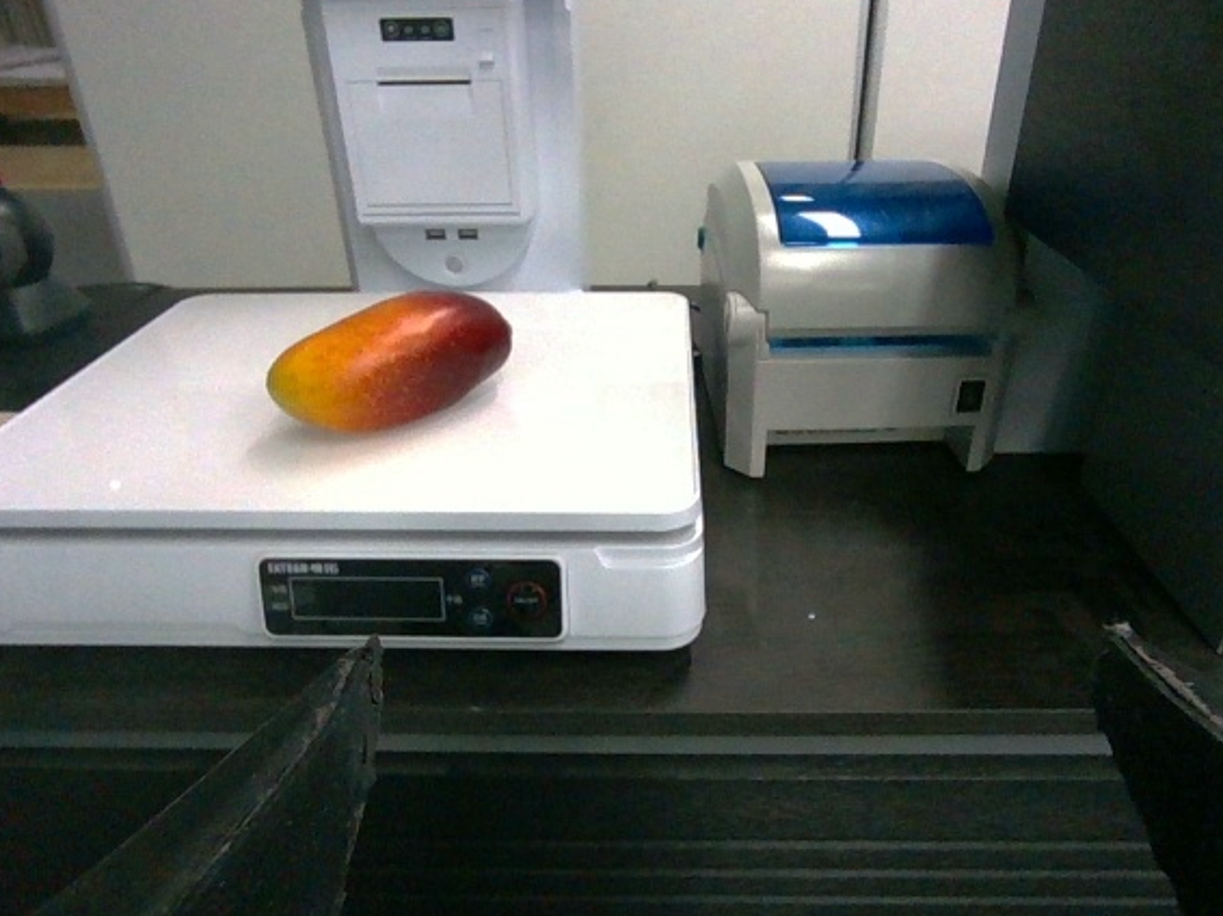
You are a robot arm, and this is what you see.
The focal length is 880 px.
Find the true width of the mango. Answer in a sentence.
The real-world width of the mango is close to 2.2 in.
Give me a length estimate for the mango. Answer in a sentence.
The span of the mango along its longest direction is 4.4 in.
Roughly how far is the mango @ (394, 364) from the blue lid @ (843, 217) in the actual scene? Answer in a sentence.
The direct distance between the mango @ (394, 364) and the blue lid @ (843, 217) works out to 10.5 in.
